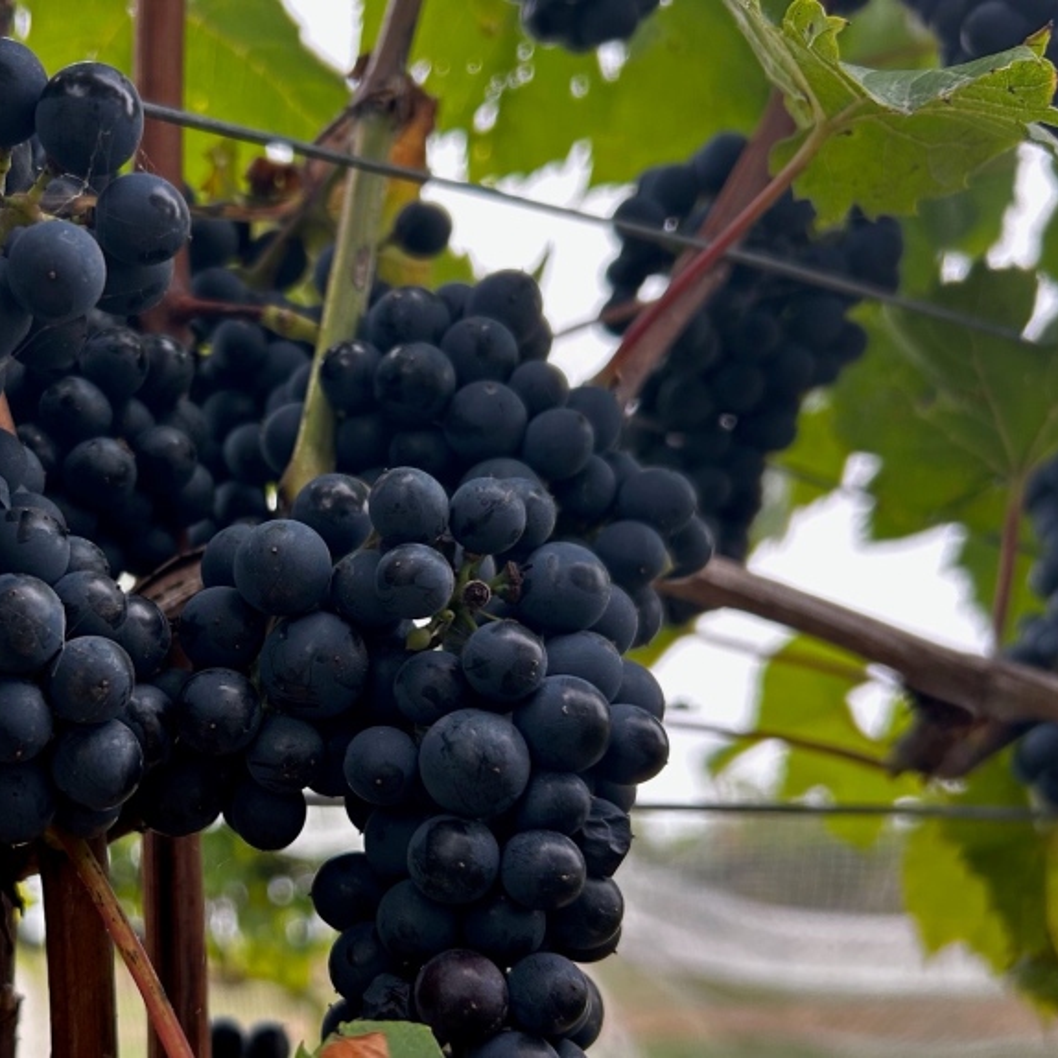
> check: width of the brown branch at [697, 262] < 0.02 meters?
yes
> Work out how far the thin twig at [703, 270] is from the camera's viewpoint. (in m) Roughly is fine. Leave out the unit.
0.38
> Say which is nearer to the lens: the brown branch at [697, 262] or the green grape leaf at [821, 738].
brown branch
